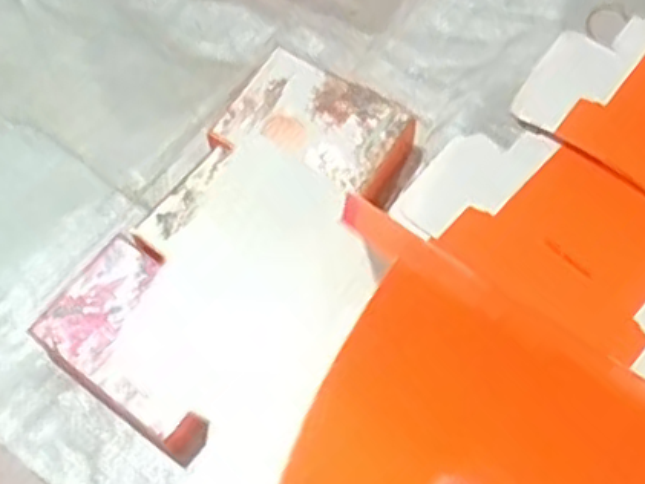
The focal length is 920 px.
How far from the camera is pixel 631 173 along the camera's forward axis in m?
0.72

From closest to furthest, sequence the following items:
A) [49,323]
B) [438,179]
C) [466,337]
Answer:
[466,337] → [49,323] → [438,179]

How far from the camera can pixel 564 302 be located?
2.217ft

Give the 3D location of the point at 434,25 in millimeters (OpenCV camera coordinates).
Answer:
(98, -189, 801)

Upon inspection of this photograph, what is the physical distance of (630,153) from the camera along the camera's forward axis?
729mm

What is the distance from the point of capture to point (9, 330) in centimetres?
70.4

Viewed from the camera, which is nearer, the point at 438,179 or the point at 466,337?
the point at 466,337

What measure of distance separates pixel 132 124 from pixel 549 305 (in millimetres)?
373

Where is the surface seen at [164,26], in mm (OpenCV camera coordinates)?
(-134, -184, 803)

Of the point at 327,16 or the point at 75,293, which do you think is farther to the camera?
the point at 327,16

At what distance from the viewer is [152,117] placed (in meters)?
0.78

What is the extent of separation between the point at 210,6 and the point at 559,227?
35.8 cm

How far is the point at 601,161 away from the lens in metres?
0.73

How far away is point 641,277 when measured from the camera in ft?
2.26

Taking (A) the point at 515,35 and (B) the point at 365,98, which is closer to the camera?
(B) the point at 365,98

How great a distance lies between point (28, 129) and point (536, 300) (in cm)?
44.2

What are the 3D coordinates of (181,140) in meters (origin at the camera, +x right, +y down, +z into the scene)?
(-0.116, -0.084, 0.772)

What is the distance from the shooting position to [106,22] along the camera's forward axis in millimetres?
814

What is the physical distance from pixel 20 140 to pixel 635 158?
1.657 feet

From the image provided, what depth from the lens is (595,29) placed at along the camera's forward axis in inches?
31.74

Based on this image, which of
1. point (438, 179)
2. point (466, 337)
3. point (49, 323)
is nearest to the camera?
point (466, 337)

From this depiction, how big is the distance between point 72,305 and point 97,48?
0.25 meters

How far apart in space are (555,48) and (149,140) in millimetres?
356
